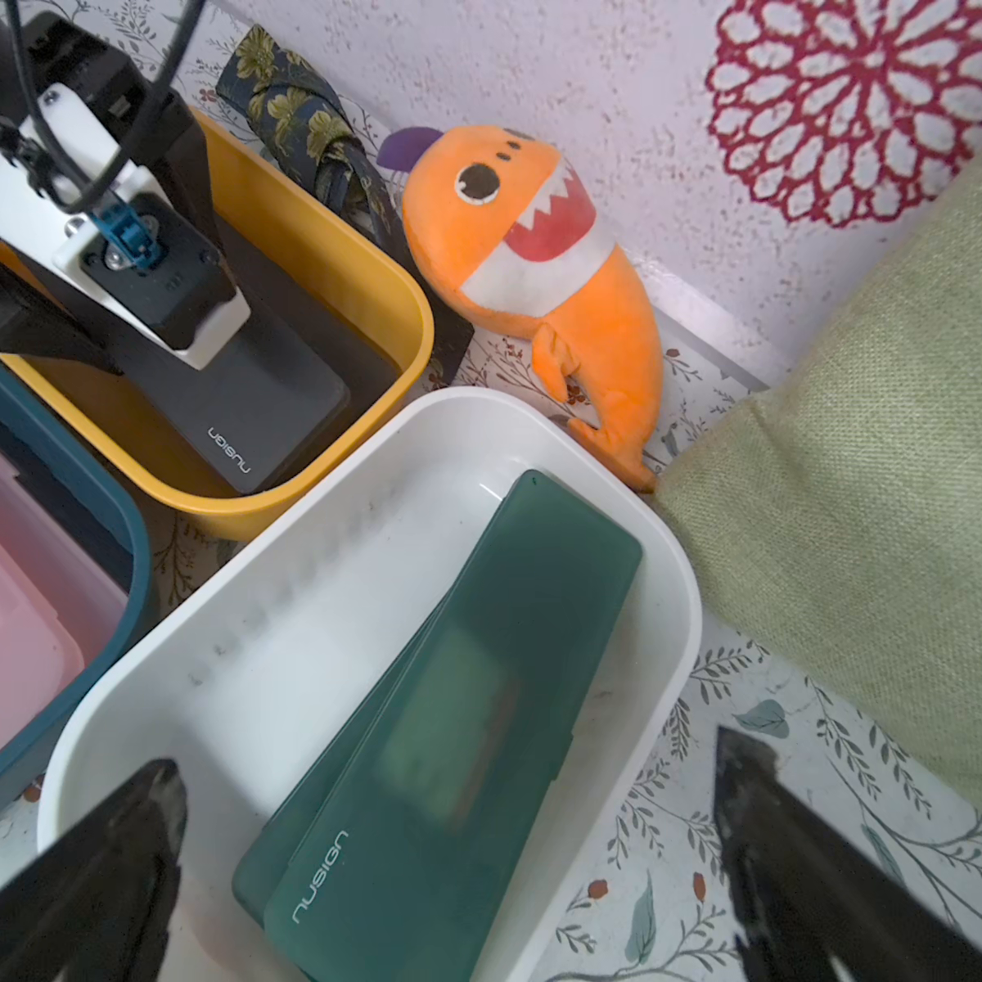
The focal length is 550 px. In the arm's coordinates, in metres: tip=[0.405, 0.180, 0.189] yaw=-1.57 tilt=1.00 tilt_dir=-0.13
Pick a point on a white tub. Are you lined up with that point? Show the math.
White tub: at (236, 690)
Spot straight below the gripper: (385, 806)
Error right in the image ≈ -0.066 m
Error up in the image ≈ 0.043 m
Image right, in the arm's axes = (cos(yaw), sin(yaw)) = (cos(-1.57), sin(-1.57)) = (0.001, -1.000)
Image up, in the arm's axes = (-sin(yaw), cos(yaw)) = (1.000, 0.001)
Move = error right × image right + error up × image up = -0.066 × (0.001, -1.000) + 0.043 × (1.000, 0.001) = (0.043, 0.066) m
Goal = tip + move = (0.405, 0.180) + (0.043, 0.066) = (0.448, 0.246) m
Distance to move = √(0.043² + 0.066²) = 0.079 m
Lined up (within 0.02 m)? 0.079 ≥ 0.02, so no
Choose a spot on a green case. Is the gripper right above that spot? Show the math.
Green case: at (383, 905)
Spot straight below the gripper: (385, 806)
Error right in the image ≈ 0.001 m
Error up in the image ≈ -0.027 m
Image right, in the arm's axes = (cos(yaw), sin(yaw)) = (cos(-1.57), sin(-1.57)) = (0.001, -1.000)
Image up, in the arm's axes = (-sin(yaw), cos(yaw)) = (1.000, 0.001)
Move = error right × image right + error up × image up = 0.001 × (0.001, -1.000) + (-0.027) × (1.000, 0.001) = (-0.027, -0.001) m
Goal = tip + move = (0.405, 0.180) + (-0.027, -0.001) = (0.378, 0.179) m
Distance to move = √((-0.027)² + (-0.001)²) = 0.027 m
Lined up (within 0.02 m)? 0.027 ≥ 0.02, so no
